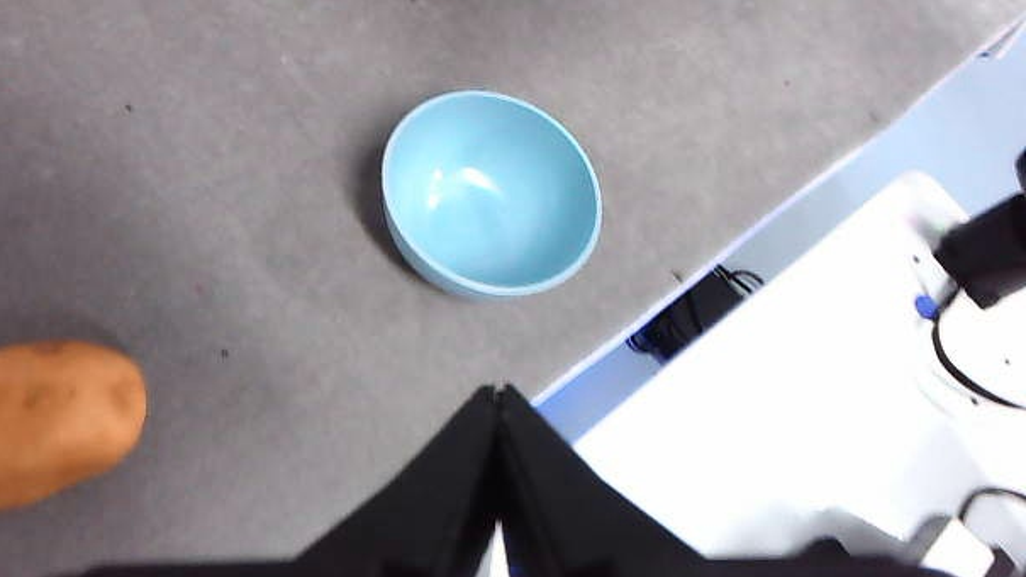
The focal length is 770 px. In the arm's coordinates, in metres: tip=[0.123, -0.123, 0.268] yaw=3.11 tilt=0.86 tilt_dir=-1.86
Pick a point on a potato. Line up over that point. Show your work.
Potato: at (39, 414)
Spot straight below the gripper: (330, 574)
Offset right in the image: about -0.121 m
Offset up in the image: about 0.050 m
Image right, in the arm's axes = (cos(yaw), sin(yaw)) = (cos(3.11), sin(3.11)) = (-1.000, 0.032)
Image up, in the arm's axes = (-sin(yaw), cos(yaw)) = (-0.032, -1.000)
Move = offset right * image right + offset up * image up = -0.121 * (-1.000, 0.032) + 0.050 * (-0.032, -1.000) = (0.119, -0.054) m
Target = tip + move = (0.123, -0.123) + (0.119, -0.054) = (0.242, -0.177) m
Length of the move = sqrt(0.119^2 + (-0.054)^2) = 0.131 m
Lined up before moving (within 0.02 m)? 0.131 >= 0.02, so no
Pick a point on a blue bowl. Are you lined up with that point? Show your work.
Blue bowl: at (489, 185)
Spot straight below the gripper: (330, 574)
Offset right in the image: about 0.070 m
Offset up in the image: about 0.212 m
Image right, in the arm's axes = (cos(yaw), sin(yaw)) = (cos(3.11), sin(3.11)) = (-1.000, 0.032)
Image up, in the arm's axes = (-sin(yaw), cos(yaw)) = (-0.032, -1.000)
Move = offset right * image right + offset up * image up = 0.070 * (-1.000, 0.032) + 0.212 * (-0.032, -1.000) = (-0.077, -0.210) m
Target = tip + move = (0.123, -0.123) + (-0.077, -0.210) = (0.046, -0.333) m
Length of the move = sqrt((-0.077)^2 + (-0.210)^2) = 0.224 m
Lined up (within 0.02 m)? 0.224 >= 0.02, so no
